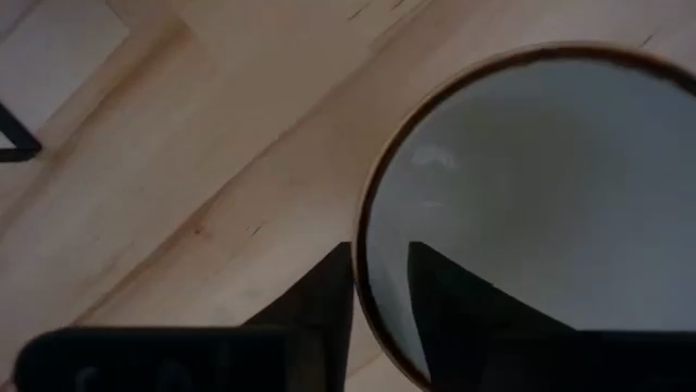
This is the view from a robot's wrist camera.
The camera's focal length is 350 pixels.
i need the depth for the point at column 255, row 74 The point at column 255, row 74 sits about 18.7 centimeters away.
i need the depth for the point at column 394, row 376 The point at column 394, row 376 sits about 22.6 centimeters away.
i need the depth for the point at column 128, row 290 The point at column 128, row 290 sits about 21.7 centimeters away.
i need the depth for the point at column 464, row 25 The point at column 464, row 25 sits about 17.9 centimeters away.
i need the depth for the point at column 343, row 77 The point at column 343, row 77 sits about 18.6 centimeters away.
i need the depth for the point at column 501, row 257 The point at column 501, row 257 sits about 15.9 centimeters away.
